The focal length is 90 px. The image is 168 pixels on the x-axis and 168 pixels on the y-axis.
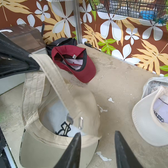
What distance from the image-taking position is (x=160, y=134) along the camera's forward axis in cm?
30.2

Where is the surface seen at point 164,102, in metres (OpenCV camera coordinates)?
(0.347, 0.075, 0.360)

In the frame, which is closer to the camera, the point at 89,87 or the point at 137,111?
the point at 137,111

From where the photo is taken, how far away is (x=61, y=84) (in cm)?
13.3

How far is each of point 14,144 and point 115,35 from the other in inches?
29.39

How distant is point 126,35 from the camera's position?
58.3cm

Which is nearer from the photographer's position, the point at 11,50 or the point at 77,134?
the point at 77,134

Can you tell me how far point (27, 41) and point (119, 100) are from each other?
522 millimetres

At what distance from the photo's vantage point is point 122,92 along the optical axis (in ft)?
1.510

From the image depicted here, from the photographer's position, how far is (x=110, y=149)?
1.015 ft

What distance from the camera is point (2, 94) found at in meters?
0.537

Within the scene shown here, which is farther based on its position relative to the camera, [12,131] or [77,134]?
[12,131]

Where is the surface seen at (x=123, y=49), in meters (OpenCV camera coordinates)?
(0.286, -0.235, 0.651)

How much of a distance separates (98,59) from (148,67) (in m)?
0.347

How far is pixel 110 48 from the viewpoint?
729 mm

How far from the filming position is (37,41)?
0.537 meters

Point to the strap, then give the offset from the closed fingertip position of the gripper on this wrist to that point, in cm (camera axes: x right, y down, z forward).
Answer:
[56,81], offset (-4.9, -5.3, 3.5)

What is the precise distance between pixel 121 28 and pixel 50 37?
521mm
